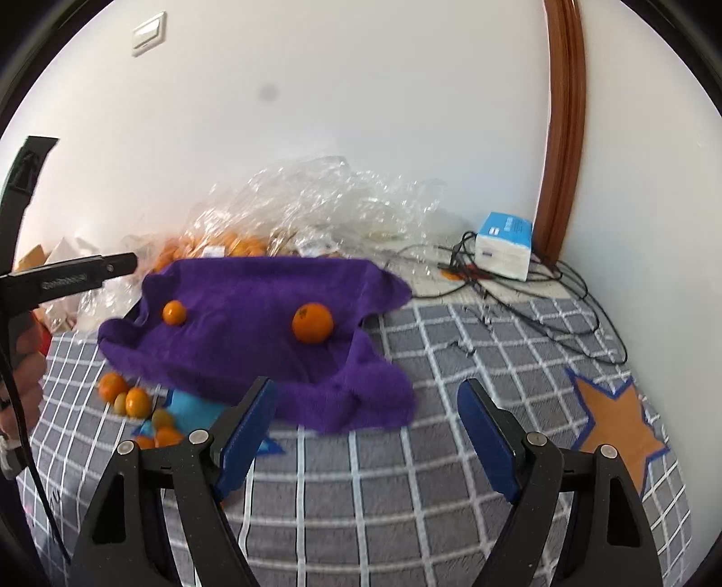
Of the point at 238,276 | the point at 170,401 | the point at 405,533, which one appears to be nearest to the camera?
the point at 405,533

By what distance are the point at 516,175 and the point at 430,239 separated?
24.7 cm

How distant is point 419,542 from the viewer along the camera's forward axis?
5.41 inches

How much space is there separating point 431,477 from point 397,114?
0.502 metres

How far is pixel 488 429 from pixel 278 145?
0.501 m

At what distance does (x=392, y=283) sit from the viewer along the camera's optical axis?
354 mm

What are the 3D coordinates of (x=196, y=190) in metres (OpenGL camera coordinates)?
(-0.334, 0.230, -0.438)

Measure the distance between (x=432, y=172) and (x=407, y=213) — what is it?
11.4cm

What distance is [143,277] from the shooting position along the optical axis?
0.337 m

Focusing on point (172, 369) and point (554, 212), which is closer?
point (172, 369)

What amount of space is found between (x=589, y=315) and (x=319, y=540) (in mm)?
430

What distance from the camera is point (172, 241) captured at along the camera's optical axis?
0.424m

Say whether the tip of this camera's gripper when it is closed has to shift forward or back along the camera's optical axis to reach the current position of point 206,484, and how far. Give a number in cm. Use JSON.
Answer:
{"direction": "back", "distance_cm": 7.9}

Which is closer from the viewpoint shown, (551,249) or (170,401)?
(170,401)

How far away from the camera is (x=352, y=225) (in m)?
0.421

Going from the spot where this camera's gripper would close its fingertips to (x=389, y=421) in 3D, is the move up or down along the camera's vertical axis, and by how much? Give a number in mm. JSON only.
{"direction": "down", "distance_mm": 58}

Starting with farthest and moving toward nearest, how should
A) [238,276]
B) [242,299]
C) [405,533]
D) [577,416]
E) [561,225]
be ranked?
[561,225], [238,276], [242,299], [577,416], [405,533]

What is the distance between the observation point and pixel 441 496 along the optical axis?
0.539 ft

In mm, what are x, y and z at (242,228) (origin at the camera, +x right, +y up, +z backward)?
(-213, 135, -430)

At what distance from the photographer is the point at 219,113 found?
14.03 inches

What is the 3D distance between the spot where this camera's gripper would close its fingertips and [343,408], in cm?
8.9

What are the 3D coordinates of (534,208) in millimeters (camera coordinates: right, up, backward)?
(359, 210, -490)

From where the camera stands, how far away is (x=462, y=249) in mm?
448

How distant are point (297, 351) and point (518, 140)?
0.531 metres

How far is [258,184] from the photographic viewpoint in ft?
1.378

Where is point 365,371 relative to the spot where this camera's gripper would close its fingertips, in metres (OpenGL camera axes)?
(-0.002, -0.015, -0.088)

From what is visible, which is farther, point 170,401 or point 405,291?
point 405,291
